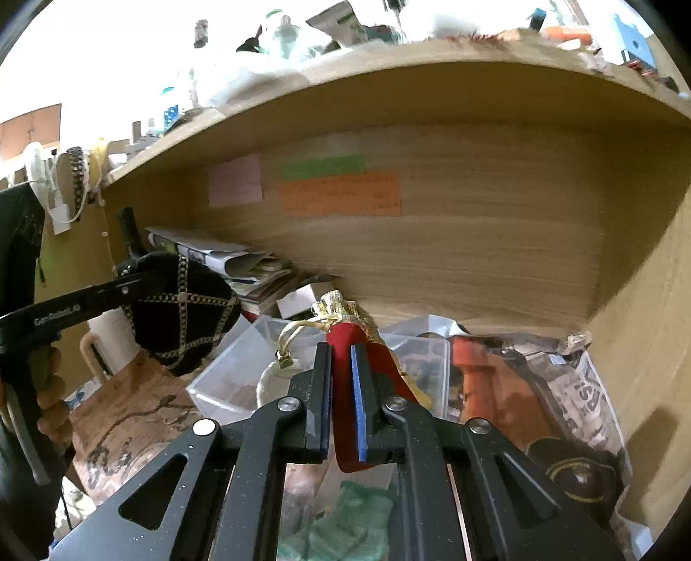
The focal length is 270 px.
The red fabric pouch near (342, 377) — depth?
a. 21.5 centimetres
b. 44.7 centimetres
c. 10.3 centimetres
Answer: c
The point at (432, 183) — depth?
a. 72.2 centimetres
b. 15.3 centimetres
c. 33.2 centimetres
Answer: c
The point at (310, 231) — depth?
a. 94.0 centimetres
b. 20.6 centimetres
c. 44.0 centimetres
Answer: c
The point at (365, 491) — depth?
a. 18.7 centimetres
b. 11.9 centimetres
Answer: a
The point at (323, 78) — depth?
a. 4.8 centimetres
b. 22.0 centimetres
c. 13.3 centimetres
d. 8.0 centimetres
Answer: c
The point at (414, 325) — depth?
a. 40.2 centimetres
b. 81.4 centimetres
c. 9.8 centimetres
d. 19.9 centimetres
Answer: a
